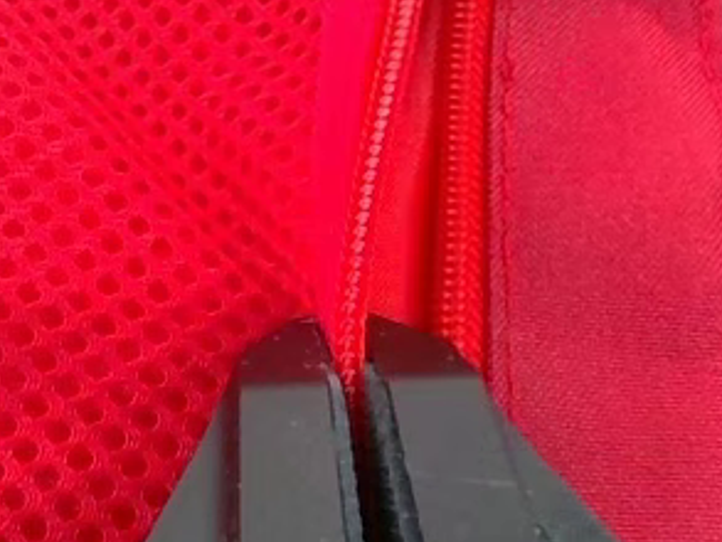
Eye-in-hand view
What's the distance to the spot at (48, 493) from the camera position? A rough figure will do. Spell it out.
four inches
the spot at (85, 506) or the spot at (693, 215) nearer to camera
the spot at (85, 506)
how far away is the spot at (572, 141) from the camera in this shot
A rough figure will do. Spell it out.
five inches
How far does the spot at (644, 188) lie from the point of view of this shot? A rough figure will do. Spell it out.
five inches
